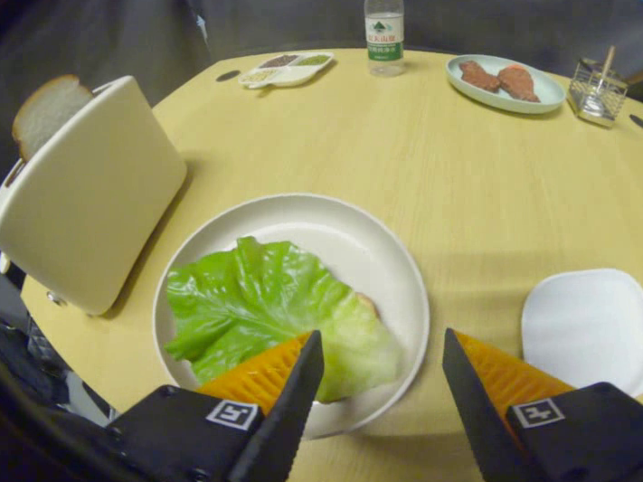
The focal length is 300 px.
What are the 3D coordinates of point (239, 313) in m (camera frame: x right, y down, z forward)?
(-0.059, 0.057, 0.197)

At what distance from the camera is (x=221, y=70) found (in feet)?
1.996

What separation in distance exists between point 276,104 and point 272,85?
90 millimetres

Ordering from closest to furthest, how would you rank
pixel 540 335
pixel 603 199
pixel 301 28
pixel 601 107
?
pixel 540 335
pixel 603 199
pixel 601 107
pixel 301 28

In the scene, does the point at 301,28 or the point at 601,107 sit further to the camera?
the point at 301,28

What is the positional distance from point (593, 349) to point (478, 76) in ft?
1.582

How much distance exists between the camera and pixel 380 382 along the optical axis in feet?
0.527

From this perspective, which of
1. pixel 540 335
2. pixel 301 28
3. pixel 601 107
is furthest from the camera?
pixel 301 28

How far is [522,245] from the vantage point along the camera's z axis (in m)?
0.215

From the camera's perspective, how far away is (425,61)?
18.30 inches

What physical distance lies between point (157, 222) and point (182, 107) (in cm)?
36.7

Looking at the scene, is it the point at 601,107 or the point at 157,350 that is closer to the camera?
the point at 157,350

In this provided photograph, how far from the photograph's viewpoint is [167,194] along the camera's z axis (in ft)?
0.984

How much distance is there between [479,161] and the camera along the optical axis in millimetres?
282

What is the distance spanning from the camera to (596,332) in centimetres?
14.8

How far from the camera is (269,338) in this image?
18.6cm

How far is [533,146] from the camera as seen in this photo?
0.283 metres

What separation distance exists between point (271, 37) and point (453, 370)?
0.938 meters

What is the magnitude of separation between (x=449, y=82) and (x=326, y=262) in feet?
1.377

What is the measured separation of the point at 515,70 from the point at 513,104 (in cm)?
17.4

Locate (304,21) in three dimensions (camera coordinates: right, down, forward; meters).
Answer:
(-0.097, -0.668, 0.590)

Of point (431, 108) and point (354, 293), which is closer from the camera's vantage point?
point (354, 293)

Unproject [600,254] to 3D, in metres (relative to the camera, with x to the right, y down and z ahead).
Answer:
(0.257, 0.021, 0.187)
